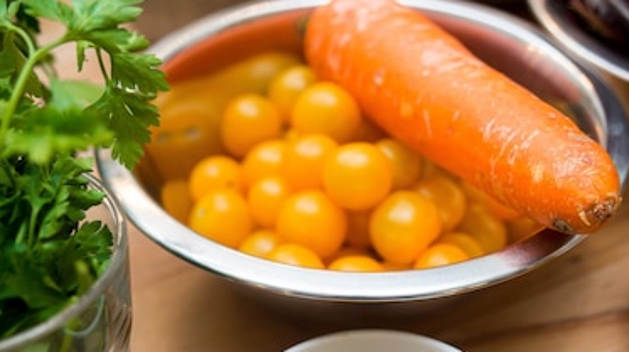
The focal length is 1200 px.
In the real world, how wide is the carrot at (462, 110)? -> 1.7 inches
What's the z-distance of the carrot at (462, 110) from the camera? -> 18.9 inches
